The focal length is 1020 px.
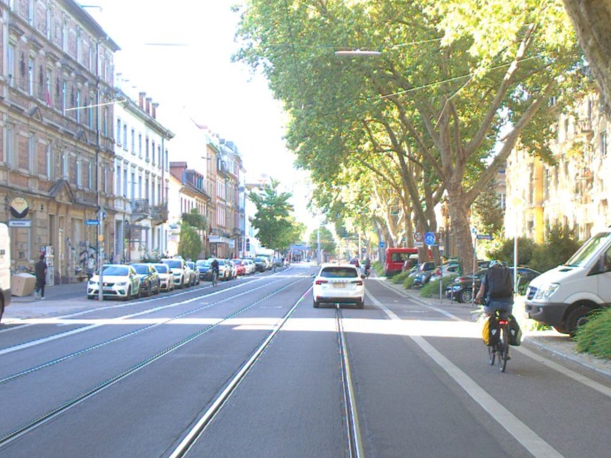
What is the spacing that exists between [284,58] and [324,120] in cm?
556

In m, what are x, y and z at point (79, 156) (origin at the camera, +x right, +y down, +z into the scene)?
(-13.46, -4.15, 61.86)

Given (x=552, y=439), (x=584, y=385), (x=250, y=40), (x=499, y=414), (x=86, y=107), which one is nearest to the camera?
(x=552, y=439)

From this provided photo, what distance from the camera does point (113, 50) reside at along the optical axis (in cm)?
6946

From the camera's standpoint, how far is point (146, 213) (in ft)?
255

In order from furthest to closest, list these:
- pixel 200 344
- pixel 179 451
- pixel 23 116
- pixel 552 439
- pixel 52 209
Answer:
pixel 52 209, pixel 23 116, pixel 200 344, pixel 552 439, pixel 179 451

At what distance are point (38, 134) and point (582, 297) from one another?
1507 inches

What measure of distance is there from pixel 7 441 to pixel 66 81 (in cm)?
5146

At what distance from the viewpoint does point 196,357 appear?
16493 mm

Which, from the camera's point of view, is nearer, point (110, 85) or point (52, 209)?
point (52, 209)

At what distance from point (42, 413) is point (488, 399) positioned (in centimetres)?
506

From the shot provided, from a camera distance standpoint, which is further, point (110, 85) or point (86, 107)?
point (110, 85)

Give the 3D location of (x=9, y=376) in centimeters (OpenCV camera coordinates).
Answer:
(-400, 191, 1400)

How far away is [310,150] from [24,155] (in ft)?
57.7

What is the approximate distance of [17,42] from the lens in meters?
49.1

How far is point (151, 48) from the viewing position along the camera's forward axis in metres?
34.9

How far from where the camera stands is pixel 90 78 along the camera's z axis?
6382 cm

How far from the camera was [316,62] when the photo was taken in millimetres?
39792

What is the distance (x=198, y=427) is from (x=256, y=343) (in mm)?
9542

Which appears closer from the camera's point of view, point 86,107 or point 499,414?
point 499,414

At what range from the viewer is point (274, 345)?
19138 millimetres

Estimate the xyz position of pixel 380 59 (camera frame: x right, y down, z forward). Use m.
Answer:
(3.11, -6.68, 42.34)

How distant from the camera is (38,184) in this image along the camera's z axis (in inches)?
2053
